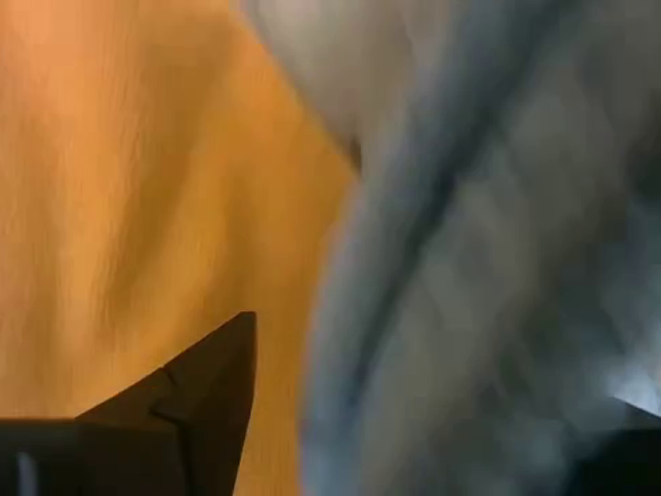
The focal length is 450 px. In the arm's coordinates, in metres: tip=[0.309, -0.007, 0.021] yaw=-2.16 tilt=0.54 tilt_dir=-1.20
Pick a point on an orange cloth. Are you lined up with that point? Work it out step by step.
Orange cloth: at (127, 174)
Going straight down, the gripper lands at: (291, 317)
Error right in the picture ≈ -0.050 m
Error up in the picture ≈ 0.041 m
Picture right, in the arm's axes = (cos(yaw), sin(yaw)) = (cos(-2.16), sin(-2.16)) = (-0.556, -0.831)
Picture up, in the arm's axes = (-sin(yaw), cos(yaw)) = (0.831, -0.556)
Move = error right × picture right + error up × picture up = -0.050 × (-0.556, -0.831) + 0.041 × (0.831, -0.556) = (0.062, 0.019) m
Target = tip + move = (0.309, -0.007) + (0.062, 0.019) = (0.371, 0.012) m
Length of the move = √(0.062² + 0.019²) = 0.065 m
Lined up (within 0.02 m)? 0.065 ≥ 0.02, so no
